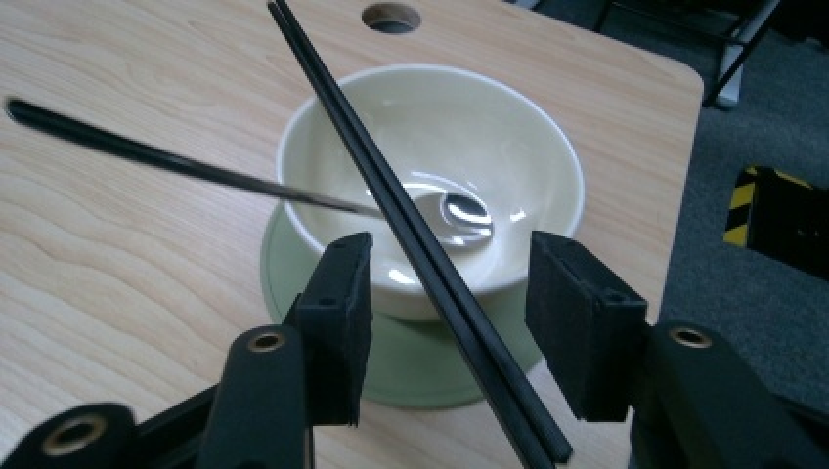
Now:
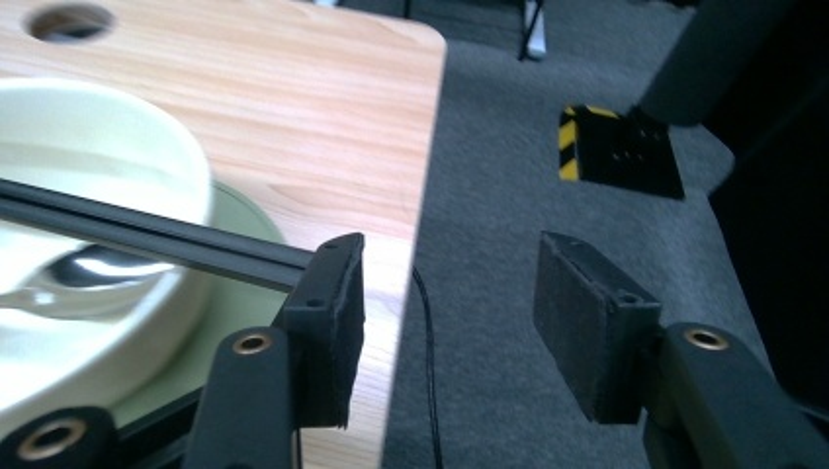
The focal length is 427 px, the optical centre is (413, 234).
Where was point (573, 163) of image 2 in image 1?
[744, 228]
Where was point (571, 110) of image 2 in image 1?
[754, 170]
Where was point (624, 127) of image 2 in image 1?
[818, 201]
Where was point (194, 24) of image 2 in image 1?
[482, 32]
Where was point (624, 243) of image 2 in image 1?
[788, 330]
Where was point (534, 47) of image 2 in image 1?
[725, 96]
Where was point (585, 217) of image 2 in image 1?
[745, 289]
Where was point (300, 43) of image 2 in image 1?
[568, 63]
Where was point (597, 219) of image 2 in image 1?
[759, 295]
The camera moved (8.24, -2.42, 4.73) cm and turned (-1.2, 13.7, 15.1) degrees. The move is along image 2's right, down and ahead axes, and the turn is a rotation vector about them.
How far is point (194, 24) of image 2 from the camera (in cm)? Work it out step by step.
In image 1: (482, 32)
Lens distortion: small
With the camera's turn undone = (482, 32) rotated by (1.2, -13.7, -15.1) degrees = (324, 22)
Shift in x = 324 − 194 = 130 px
Pixels from centre = 324 − 413 = -89 px
Depth = (focal length × move right − pixels from centre × move ahead) ÷ shift = (427 × 8.24 − (-89) × 4.73) ÷ 130 = (3518.48 − (-420.97)) ÷ 130 = 3939.45 ÷ 130 = 30.3 cm
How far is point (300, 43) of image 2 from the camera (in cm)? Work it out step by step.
In image 1: (568, 63)
Lens distortion: small
With the camera's turn undone = (568, 63) rotated by (1.2, -13.7, -15.1) degrees = (413, 40)
Shift in x = 413 − 300 = 113 px
Pixels from centre = 413 − 413 = 0 px
Depth = (focal length × move right − pixels from centre × move ahead) ÷ shift = (427 × 8.24 − 0 × 4.73) ÷ 113 = (3518.48 − 0) ÷ 113 = 3518.48 ÷ 113 = 31.1 cm
